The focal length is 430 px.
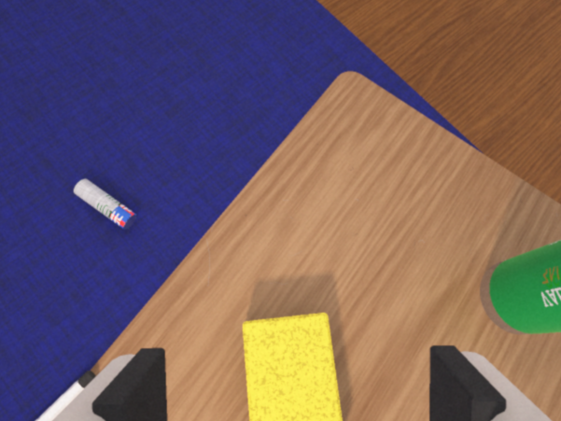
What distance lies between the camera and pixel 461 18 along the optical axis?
1.40m

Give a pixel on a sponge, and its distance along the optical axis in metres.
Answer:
[291, 373], 0.284 metres

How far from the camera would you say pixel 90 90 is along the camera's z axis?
1.236ft

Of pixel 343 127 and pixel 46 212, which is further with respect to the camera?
pixel 343 127

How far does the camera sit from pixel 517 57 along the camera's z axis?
136.8 cm

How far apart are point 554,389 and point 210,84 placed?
37.0 cm

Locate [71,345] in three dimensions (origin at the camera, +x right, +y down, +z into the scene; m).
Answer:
(-0.149, 0.097, 0.312)

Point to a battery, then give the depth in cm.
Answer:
(105, 203), 33.1 cm

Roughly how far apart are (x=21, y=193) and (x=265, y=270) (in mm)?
202

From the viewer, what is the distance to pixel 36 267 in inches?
12.89

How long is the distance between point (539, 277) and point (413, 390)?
0.12m

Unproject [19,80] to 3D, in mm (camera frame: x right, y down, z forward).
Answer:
(-226, -112, 375)

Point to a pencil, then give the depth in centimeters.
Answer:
[63, 401], 29.2 centimeters

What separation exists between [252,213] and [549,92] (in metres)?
1.36

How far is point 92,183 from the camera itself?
351mm

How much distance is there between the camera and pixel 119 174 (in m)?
0.35

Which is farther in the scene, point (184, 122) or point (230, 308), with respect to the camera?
point (184, 122)

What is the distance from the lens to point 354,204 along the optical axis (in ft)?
1.17

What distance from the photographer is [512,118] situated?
50.96 inches
